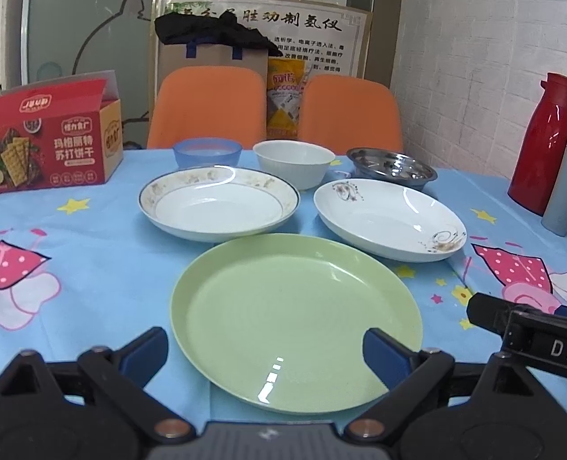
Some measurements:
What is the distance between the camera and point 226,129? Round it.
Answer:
Approximately 0.93 m.
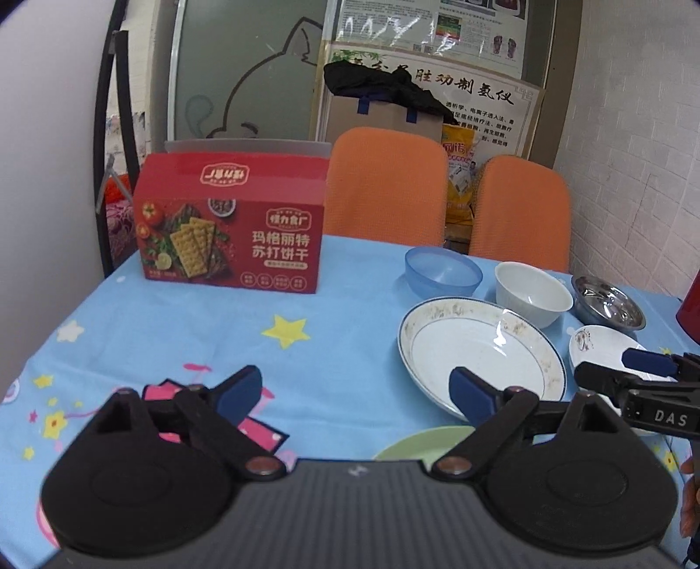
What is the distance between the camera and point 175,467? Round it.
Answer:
Approximately 0.05 m.
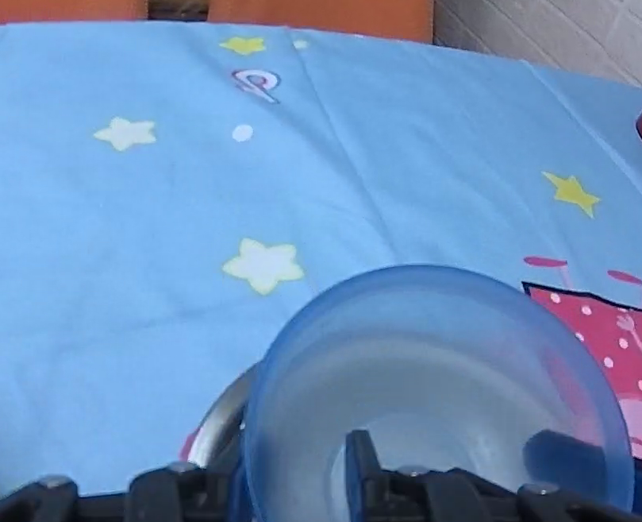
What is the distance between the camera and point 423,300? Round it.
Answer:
Approximately 0.15 m.
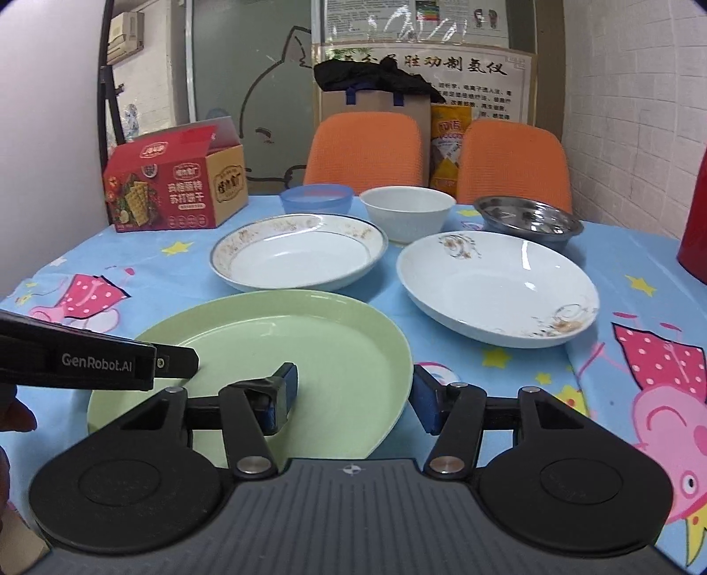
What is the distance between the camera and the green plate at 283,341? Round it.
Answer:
Approximately 0.18 m.
